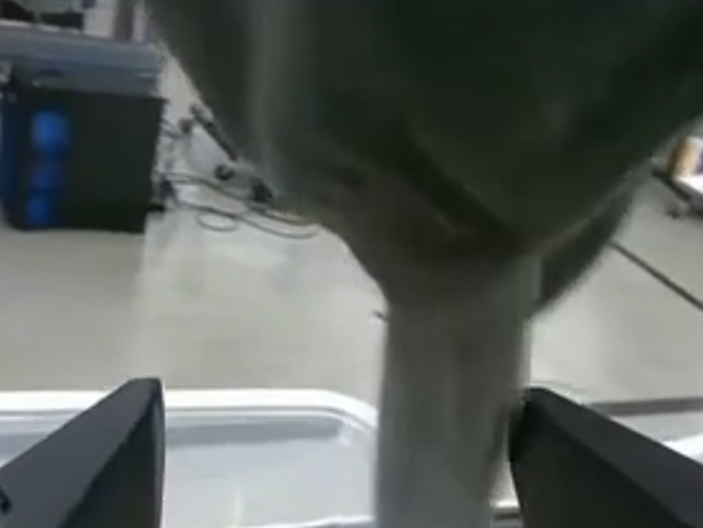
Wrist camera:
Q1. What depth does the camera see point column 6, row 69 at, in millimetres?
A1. 2703 millimetres

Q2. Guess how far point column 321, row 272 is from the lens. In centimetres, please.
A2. 287.4 centimetres

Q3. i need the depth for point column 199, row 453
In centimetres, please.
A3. 38.3 centimetres

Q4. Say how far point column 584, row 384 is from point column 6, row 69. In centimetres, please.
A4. 216.1 centimetres

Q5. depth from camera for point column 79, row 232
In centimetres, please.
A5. 267.6 centimetres

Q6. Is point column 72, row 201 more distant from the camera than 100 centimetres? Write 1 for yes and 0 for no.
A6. 1

